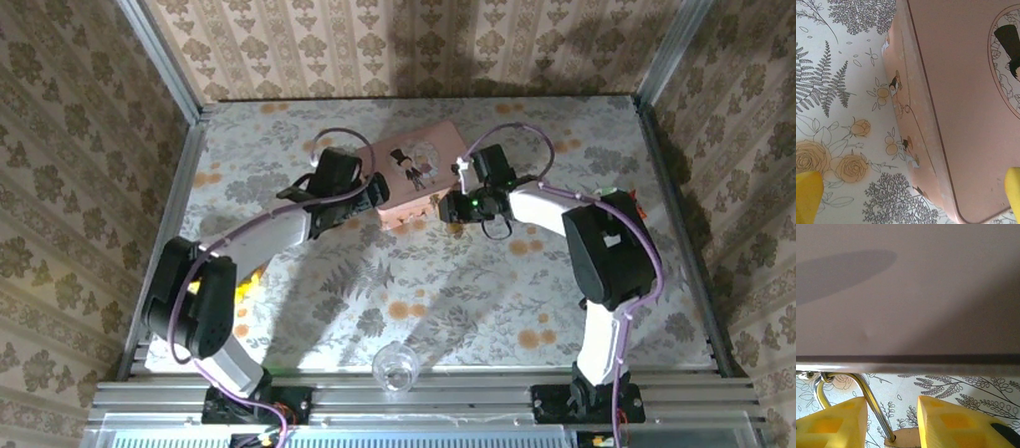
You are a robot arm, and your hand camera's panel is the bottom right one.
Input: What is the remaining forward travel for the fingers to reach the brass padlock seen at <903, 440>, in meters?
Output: Around 0.01 meters forward.
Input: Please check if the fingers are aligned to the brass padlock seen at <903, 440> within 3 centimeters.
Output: no
